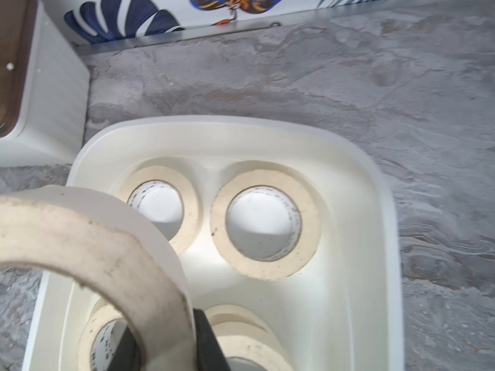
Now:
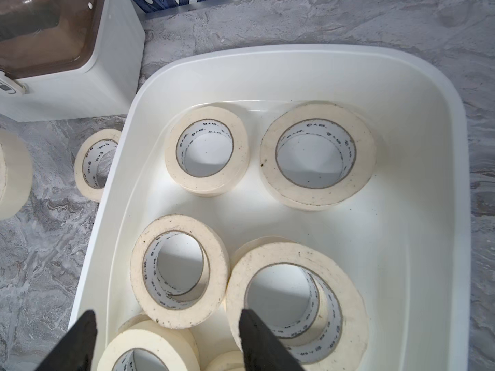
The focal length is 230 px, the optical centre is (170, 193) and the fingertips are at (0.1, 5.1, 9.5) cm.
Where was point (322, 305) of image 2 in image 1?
out of view
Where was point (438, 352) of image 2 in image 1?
out of view
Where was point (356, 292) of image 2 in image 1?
out of view
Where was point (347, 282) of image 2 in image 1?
out of view
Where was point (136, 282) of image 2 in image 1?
out of view
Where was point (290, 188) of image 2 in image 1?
[241, 260]
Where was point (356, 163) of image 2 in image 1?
[303, 234]
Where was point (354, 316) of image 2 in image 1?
out of view
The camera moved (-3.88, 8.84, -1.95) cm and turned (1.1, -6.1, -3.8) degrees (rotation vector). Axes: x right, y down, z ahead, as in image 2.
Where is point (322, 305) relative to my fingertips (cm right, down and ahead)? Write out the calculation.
Match in image 1: out of view, so can't triangulate
Estimated depth ≈ 23.4 cm
Right of the camera ≈ 15.6 cm
Down from the camera ≈ 10.7 cm
From the fingertips = (right, down, depth) − fingertips = (15.6, 10.7, 23.4) − (0.1, 5.1, 9.5) = (15.5, 5.6, 13.9) cm
Between the fingers? no
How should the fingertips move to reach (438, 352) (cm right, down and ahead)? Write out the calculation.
Match in image 1: out of view, so can't triangulate
Estimated depth ≈ 16.9 cm
Right of the camera ≈ 19.8 cm
Down from the camera ≈ 10.9 cm
From the fingertips = (right, down, depth) − fingertips = (19.8, 10.9, 16.9) − (0.1, 5.1, 9.5) = (19.7, 5.8, 7.4) cm
Between the fingers? no
